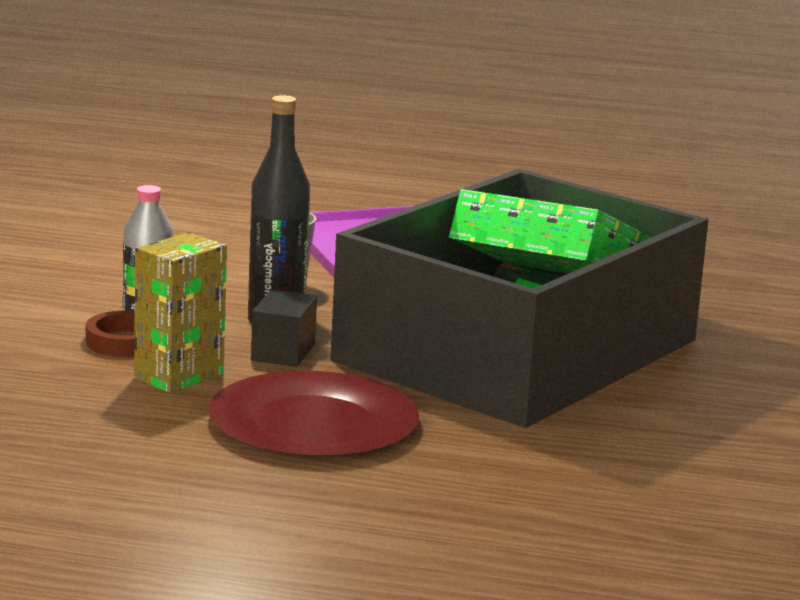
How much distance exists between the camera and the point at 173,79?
3933mm

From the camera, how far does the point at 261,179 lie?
2.722 meters

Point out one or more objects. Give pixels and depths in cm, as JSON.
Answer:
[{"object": "plate", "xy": [313, 412], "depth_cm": 251.8}]

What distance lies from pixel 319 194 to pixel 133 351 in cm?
73.6

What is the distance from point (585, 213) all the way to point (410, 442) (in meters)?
0.415

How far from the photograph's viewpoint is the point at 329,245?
3.091 m

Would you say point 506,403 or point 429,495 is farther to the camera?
point 506,403

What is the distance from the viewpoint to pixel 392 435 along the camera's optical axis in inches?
96.33

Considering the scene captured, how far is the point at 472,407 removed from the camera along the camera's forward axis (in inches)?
100.77

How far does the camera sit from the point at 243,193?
331.0cm

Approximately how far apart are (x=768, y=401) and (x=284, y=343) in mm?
607

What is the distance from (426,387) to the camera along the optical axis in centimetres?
259.7

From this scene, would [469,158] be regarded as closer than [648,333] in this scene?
No

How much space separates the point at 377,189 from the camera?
3.366 meters

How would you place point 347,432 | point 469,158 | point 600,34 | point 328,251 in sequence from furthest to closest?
point 600,34, point 469,158, point 328,251, point 347,432

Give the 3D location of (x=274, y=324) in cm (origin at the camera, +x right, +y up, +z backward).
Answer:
(-15.7, -3.1, -264.5)

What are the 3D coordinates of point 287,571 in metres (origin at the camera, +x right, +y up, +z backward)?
(-0.114, -0.275, -2.149)

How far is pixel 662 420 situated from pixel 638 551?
356mm
